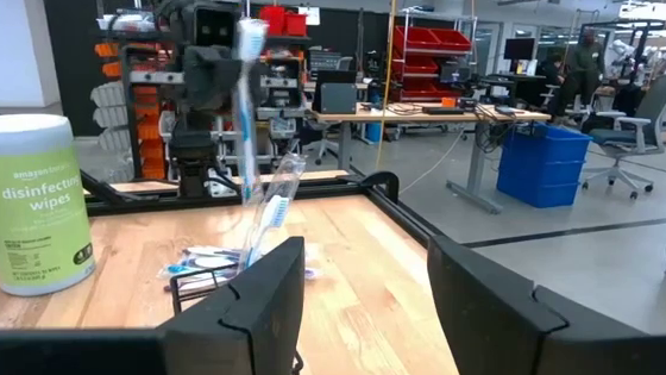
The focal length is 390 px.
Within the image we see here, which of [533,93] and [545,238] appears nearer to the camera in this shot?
[545,238]

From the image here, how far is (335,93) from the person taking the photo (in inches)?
94.92

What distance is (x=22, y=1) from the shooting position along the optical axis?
4.575 metres

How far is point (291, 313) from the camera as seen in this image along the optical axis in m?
0.086

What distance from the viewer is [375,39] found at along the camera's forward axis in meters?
5.051

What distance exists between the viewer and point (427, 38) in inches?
199.89

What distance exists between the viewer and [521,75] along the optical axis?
4.904m

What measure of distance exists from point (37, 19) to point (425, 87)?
498.1 cm

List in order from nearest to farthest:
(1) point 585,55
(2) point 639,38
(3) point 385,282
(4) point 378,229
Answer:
(3) point 385,282
(4) point 378,229
(1) point 585,55
(2) point 639,38

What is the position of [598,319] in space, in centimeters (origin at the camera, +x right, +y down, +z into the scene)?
(4.3, 2.1, 6.2)

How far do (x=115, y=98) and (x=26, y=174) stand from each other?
248.2cm

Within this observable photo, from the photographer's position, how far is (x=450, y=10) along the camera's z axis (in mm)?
5592

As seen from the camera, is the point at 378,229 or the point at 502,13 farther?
the point at 502,13

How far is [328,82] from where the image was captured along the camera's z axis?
2397mm

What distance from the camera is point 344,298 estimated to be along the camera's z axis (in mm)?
516

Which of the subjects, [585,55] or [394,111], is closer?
[394,111]

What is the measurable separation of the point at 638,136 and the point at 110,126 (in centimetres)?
435.5

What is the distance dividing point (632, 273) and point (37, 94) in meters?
6.366

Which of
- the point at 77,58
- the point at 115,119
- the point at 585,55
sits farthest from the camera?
the point at 585,55

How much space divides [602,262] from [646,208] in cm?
135.1

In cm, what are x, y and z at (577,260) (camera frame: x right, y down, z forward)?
(150.1, 44.6, 236.7)

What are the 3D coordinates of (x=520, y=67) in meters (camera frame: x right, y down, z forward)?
(2.531, -1.624, 5.197)

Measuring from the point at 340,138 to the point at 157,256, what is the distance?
2.276 m
